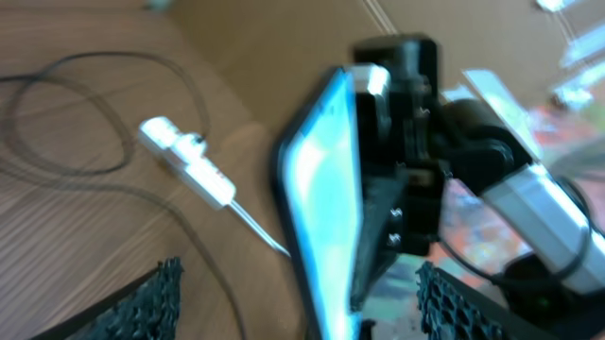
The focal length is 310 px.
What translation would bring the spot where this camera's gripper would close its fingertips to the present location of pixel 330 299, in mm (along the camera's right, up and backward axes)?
(11, -16, -23)

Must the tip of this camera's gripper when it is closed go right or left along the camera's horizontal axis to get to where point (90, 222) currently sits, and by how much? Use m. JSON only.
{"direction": "left", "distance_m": 0.279}

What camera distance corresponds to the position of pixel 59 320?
32.4 centimetres

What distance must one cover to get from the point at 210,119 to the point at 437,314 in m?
0.713

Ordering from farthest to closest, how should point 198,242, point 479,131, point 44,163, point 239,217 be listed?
point 239,217
point 198,242
point 44,163
point 479,131

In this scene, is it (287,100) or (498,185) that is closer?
(498,185)

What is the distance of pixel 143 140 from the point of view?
0.535m

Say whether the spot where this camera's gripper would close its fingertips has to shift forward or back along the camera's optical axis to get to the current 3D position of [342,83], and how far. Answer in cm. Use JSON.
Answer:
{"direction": "forward", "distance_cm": 2.6}

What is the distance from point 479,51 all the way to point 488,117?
0.625 metres

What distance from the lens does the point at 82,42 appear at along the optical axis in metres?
0.548

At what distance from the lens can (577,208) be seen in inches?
11.75

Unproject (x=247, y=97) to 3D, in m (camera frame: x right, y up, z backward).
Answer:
(-0.165, 0.214, -0.902)

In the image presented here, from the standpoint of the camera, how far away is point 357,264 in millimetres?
160

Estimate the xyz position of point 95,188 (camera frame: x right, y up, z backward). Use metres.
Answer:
(-0.293, -0.025, -0.428)

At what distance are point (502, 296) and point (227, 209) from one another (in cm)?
47.1

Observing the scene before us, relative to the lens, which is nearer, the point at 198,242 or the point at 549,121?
the point at 198,242

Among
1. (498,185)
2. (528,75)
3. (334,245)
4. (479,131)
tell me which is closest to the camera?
(334,245)

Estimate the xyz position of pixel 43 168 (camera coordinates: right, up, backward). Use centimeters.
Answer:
(-33.3, 0.3, -38.8)

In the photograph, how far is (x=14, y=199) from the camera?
349mm

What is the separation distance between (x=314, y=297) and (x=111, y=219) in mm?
422

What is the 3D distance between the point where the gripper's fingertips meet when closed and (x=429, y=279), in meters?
0.038

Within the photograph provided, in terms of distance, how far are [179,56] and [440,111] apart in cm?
70.8

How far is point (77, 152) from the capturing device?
434 mm

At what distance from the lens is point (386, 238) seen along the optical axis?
0.632 ft

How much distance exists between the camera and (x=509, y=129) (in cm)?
25.0

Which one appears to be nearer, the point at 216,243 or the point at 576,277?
the point at 576,277

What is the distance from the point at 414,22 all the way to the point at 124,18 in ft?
2.214
